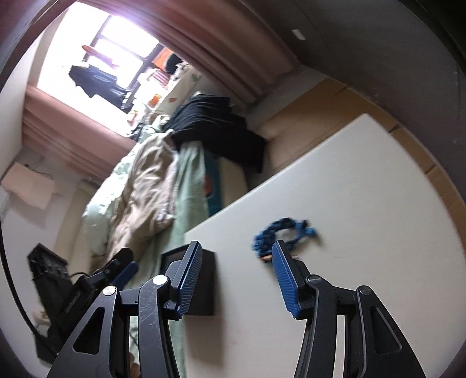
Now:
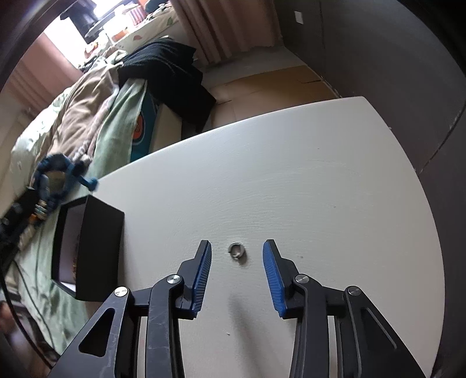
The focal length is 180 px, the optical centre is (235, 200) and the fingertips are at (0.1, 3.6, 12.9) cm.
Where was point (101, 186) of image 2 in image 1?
[191, 237]
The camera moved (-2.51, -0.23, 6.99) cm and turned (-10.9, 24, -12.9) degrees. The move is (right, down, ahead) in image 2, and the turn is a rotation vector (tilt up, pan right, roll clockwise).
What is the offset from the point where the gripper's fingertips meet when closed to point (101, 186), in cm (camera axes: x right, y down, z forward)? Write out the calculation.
Match in image 1: (191, 237)
Lens distortion: too large to triangulate
Depth ≈ 24.0 cm
Right of the camera ≈ -22.6 cm
Down from the camera ≈ -2.4 cm
Offset = (right, down, depth) - fingertips = (-22.6, -2.4, 24.0) - (0.1, 3.6, 12.9) = (-22.7, -6.0, 11.1) cm
If I closed now, would that point be between the fingertips? no
